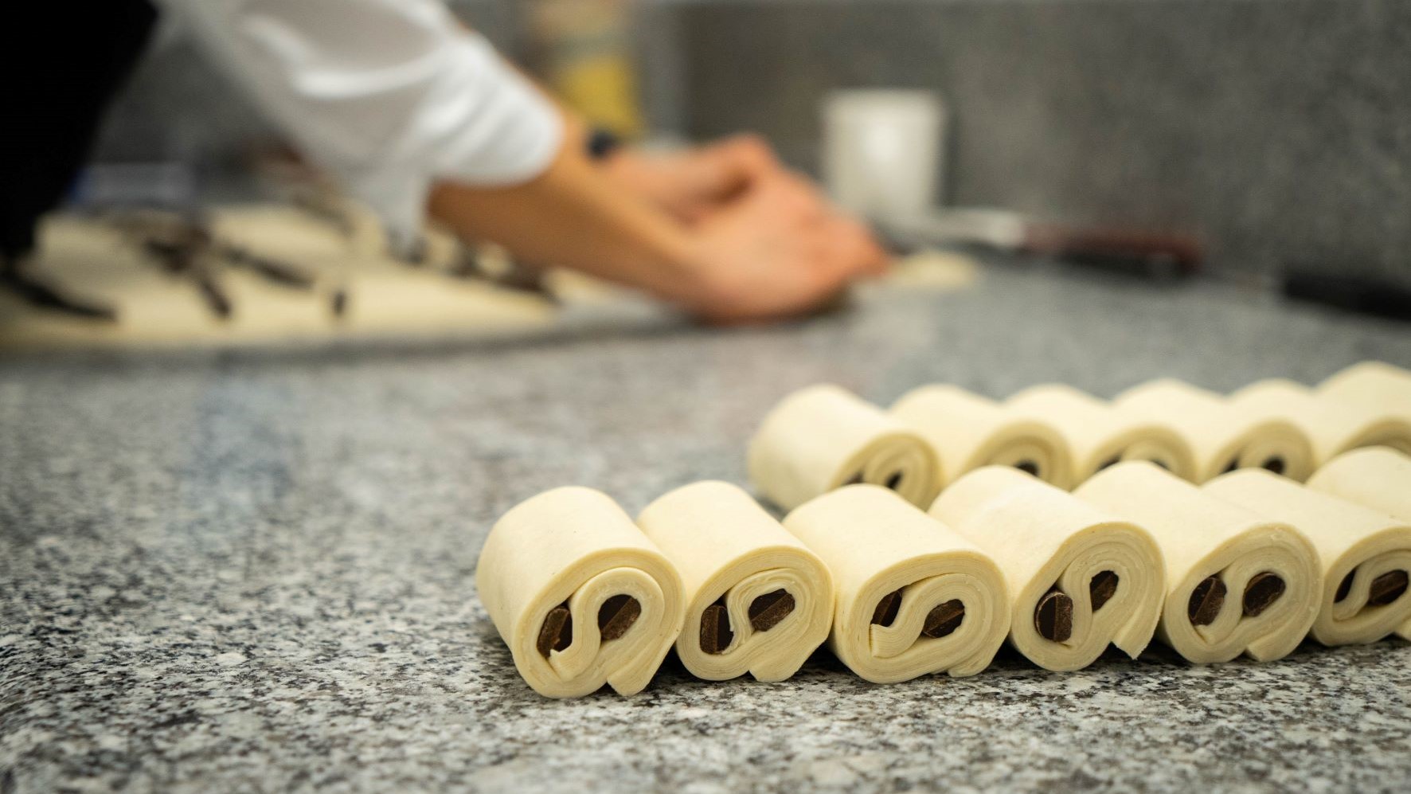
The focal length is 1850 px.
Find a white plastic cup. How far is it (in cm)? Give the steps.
Pixel: (884, 151)
Opposite edges: (873, 89), (893, 219)
Span in pixels = √((893 − 873)² + (219 − 89)²) = 132 px
Real span ≈ 11.0 cm
Depth = focal length × real span / span in pixels = 1850 × 11.0 / 132 = 154.2 cm
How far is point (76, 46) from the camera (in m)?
1.165
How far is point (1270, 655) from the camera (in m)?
0.760
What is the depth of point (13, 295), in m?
1.156
